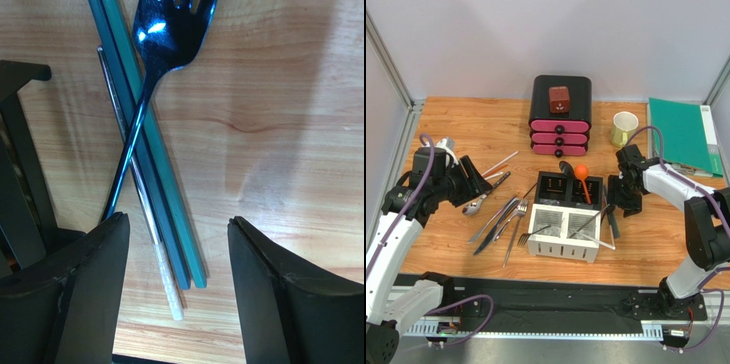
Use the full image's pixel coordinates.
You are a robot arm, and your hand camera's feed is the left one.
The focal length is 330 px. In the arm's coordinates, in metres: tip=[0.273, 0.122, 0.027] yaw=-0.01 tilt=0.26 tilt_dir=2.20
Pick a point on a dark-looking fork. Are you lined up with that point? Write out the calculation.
Dark-looking fork: at (170, 34)
Going straight down, the gripper lands at: (181, 199)
Offset right in the image: about -0.002 m
Offset up in the image: about 0.077 m
Image right, in the arm's axes = (cos(yaw), sin(yaw)) = (cos(-0.01), sin(-0.01)) = (1.000, -0.010)
Image up, in the arm's axes = (-sin(yaw), cos(yaw)) = (0.010, 1.000)
Move = offset right * image right + offset up * image up = -0.002 * (1.000, -0.010) + 0.077 * (0.010, 1.000) = (-0.001, 0.077) m
Goal = tip + move = (0.273, 0.122) + (-0.001, 0.077) = (0.272, 0.199) m
Length of the move = sqrt((-0.001)^2 + 0.077^2) = 0.077 m
Lined up (within 0.02 m)? 0.077 >= 0.02, so no
